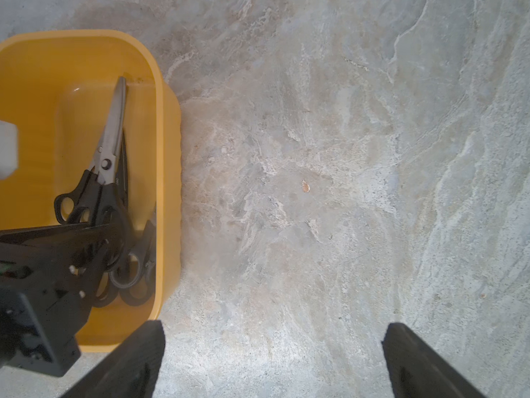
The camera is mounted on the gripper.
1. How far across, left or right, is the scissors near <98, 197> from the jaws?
My estimate is 19 cm left.
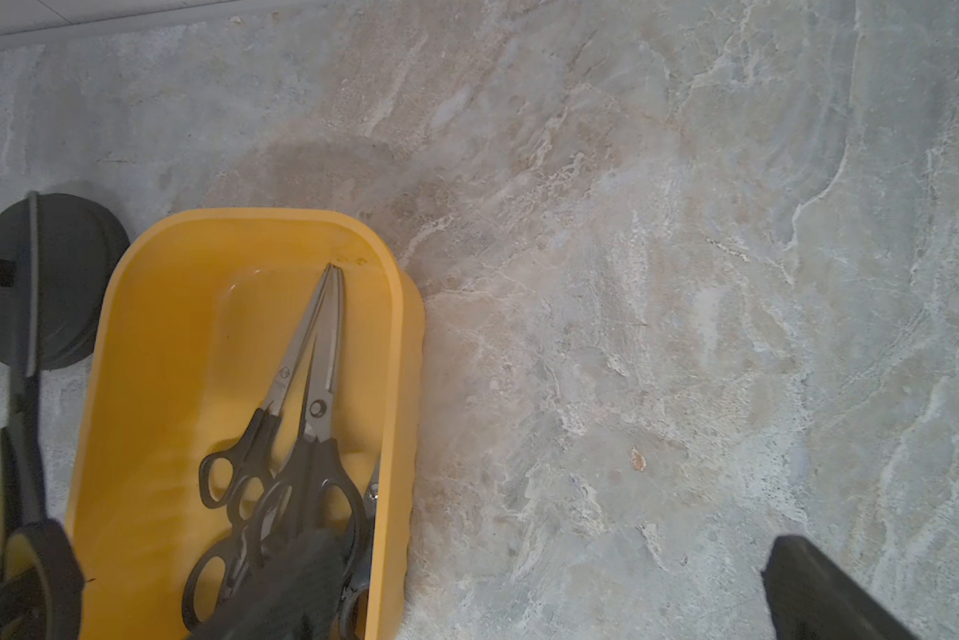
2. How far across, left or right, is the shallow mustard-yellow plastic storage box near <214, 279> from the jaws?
My estimate is 22 cm left.
